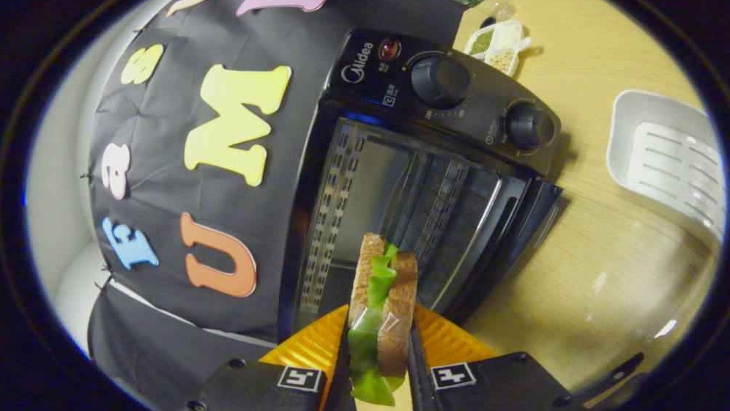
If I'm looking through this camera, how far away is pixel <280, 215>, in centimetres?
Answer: 61.3cm
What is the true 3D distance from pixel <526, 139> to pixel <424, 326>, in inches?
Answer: 5.5in
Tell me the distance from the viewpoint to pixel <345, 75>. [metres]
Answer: 0.105m
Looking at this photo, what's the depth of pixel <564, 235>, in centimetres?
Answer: 13.9cm
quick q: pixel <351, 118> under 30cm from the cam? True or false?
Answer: true
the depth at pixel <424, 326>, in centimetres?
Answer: 10.1cm
